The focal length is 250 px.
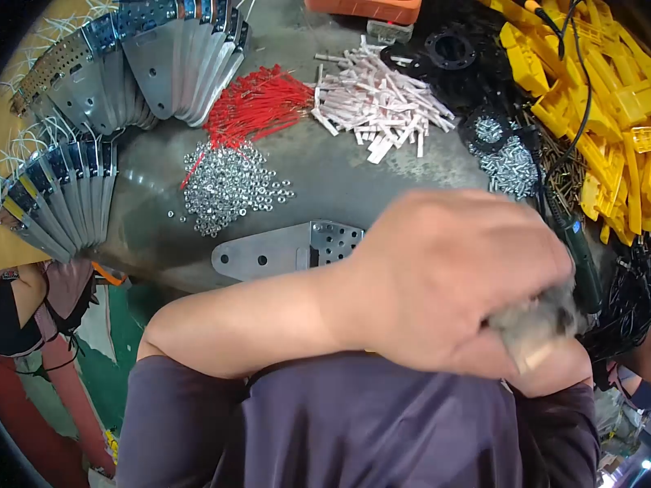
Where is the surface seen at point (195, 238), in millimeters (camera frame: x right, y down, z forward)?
(-140, -7, 244)

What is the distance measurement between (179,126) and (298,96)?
0.472ft

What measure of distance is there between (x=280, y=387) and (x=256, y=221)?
0.154 metres

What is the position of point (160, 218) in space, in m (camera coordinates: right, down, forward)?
(-0.190, -0.031, 0.242)

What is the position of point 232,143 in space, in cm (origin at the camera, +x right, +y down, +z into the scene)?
(-9.6, -10.4, 23.1)

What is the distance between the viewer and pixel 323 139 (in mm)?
237

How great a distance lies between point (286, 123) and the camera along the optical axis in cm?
23.6

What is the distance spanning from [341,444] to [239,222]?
0.214 metres

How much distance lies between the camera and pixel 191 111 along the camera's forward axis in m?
0.203

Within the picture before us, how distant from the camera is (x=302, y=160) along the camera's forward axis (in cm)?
23.8

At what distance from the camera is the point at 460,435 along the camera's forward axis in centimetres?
12.0

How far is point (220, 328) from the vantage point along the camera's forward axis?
0.155 meters

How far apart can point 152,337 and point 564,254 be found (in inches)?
11.54

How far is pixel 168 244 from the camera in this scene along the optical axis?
244mm

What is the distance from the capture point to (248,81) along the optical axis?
0.218 m

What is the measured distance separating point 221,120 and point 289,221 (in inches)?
5.25

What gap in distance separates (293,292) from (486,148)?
249mm

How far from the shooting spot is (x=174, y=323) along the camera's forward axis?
0.176 m
